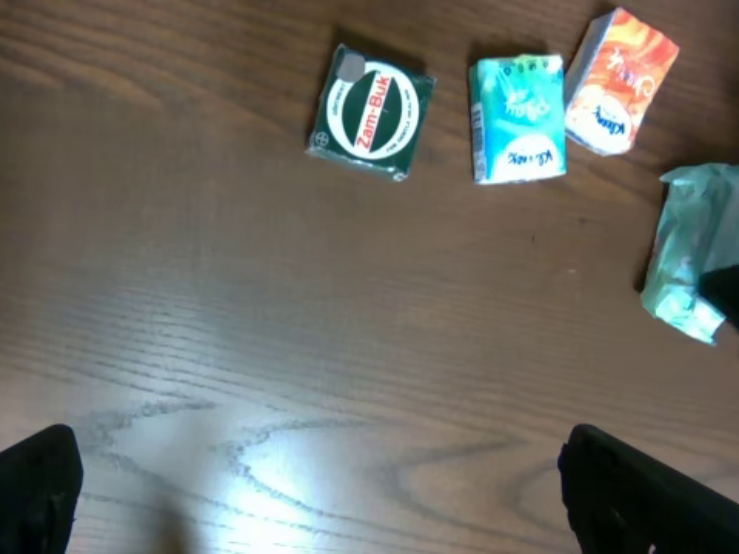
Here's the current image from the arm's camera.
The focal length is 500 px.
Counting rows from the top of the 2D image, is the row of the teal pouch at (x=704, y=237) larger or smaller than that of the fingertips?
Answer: smaller
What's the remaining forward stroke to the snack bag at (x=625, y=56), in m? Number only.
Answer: 0.262
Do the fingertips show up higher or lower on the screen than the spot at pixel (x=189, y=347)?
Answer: lower
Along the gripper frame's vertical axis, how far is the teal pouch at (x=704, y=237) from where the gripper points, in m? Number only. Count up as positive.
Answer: -0.052
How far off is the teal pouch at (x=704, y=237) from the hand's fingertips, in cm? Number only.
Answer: 36.7
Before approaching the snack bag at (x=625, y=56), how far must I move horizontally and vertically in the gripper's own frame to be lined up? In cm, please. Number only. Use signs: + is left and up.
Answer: [-19.0, 6.1]
